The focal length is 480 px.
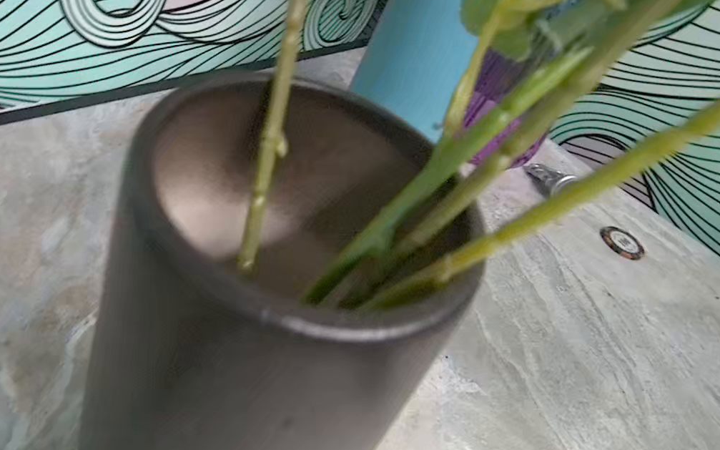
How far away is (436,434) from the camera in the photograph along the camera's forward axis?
0.321 m

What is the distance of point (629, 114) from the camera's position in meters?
0.679

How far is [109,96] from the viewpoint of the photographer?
1.461 ft

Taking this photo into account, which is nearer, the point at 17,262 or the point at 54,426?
the point at 54,426

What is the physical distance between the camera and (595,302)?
1.549 feet

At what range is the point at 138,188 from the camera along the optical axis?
0.080m

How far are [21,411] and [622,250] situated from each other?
537 millimetres

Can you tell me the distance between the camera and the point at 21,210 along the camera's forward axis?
298 mm

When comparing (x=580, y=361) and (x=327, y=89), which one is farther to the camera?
(x=580, y=361)

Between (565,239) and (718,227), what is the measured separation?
24.4cm

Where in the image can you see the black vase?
(230, 426)

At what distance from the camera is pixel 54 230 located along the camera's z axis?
29.9 centimetres

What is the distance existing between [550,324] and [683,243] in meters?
0.256

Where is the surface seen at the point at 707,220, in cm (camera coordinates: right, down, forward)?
(37.9, -0.4, 66.6)

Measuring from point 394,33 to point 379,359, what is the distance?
1.246 ft

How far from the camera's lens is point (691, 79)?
63.9 centimetres

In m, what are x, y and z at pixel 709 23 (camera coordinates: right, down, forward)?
(0.349, -0.197, 0.614)

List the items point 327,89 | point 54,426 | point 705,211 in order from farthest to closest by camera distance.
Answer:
point 705,211
point 54,426
point 327,89
